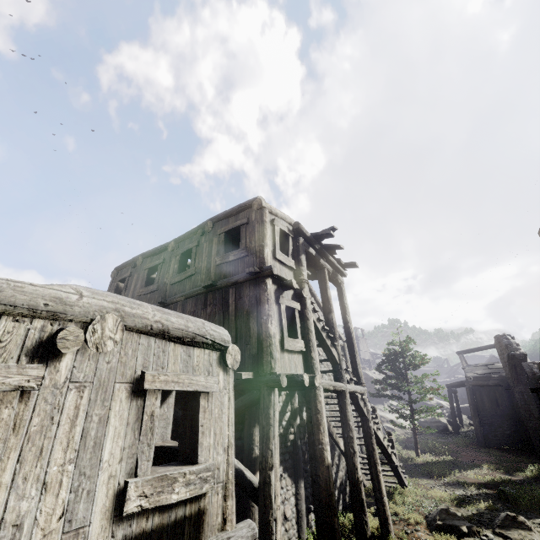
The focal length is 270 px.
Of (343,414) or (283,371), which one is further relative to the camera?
(343,414)

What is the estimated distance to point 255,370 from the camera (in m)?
6.66

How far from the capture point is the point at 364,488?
1358cm

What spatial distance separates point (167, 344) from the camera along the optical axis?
389 cm

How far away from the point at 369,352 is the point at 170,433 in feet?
164

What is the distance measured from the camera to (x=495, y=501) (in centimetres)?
1212

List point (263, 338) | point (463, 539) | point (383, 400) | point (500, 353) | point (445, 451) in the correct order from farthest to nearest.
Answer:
1. point (383, 400)
2. point (500, 353)
3. point (445, 451)
4. point (463, 539)
5. point (263, 338)

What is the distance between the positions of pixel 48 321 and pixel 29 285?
397 mm

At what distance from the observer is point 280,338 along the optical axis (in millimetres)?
7352

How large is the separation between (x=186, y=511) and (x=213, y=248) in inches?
283

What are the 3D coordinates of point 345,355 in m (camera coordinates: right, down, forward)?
(4.78, 5.42, 17.09)

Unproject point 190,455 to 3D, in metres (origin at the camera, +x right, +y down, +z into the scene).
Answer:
(-1.12, 2.60, 3.79)

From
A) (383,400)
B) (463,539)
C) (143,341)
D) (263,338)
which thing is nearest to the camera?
(143,341)

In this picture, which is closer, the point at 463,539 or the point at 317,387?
the point at 317,387

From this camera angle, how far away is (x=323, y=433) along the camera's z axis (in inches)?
288

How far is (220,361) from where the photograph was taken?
15.3 feet

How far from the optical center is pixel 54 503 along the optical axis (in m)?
2.43

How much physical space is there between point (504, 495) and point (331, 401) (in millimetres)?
8553

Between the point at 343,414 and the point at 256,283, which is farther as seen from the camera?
the point at 343,414

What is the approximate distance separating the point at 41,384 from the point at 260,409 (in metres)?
4.52

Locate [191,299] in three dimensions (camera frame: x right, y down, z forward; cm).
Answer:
(-260, 100, 900)

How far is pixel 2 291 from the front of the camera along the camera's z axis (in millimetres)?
2498

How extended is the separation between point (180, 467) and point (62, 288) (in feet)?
8.86
